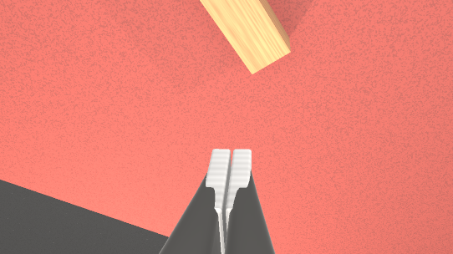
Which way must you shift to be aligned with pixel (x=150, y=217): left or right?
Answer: left
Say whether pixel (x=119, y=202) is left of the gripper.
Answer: yes
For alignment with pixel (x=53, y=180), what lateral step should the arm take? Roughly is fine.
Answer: left 27 cm
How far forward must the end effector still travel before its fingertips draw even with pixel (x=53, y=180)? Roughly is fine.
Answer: 26 cm
